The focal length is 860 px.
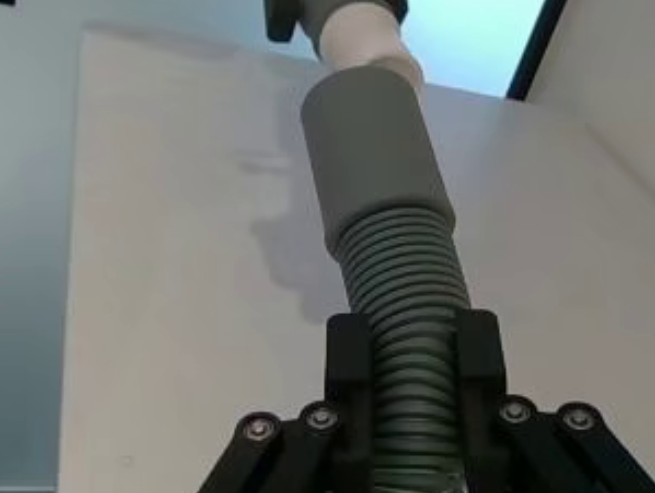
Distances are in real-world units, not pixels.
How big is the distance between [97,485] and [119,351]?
74mm

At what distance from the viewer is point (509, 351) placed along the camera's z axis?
0.459m

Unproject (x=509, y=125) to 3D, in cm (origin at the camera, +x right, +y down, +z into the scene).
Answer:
(16.2, -10.8, 75.9)

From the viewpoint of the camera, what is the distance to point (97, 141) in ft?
1.762

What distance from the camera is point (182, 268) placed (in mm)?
443

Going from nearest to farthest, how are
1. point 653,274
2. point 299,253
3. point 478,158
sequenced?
1. point 299,253
2. point 653,274
3. point 478,158

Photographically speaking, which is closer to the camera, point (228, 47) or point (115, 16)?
point (228, 47)

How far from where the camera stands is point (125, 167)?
51.8cm

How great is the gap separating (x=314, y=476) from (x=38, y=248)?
0.893 meters

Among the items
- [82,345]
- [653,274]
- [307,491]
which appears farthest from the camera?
[653,274]

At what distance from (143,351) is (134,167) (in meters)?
0.167

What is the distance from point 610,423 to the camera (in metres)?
0.424

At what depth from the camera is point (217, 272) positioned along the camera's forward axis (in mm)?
445

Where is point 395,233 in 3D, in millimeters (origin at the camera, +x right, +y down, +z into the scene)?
(15, -3, 191)

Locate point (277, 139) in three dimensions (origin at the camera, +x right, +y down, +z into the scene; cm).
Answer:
(-3.4, -7.4, 59.3)

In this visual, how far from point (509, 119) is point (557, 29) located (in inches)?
7.76

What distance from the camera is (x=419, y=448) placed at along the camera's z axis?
169mm

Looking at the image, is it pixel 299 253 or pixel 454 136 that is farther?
pixel 454 136

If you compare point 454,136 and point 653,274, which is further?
point 454,136

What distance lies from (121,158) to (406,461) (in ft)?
1.291

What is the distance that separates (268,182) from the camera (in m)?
0.538

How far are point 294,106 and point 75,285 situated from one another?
0.281 meters

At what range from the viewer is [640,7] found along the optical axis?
76.5 cm
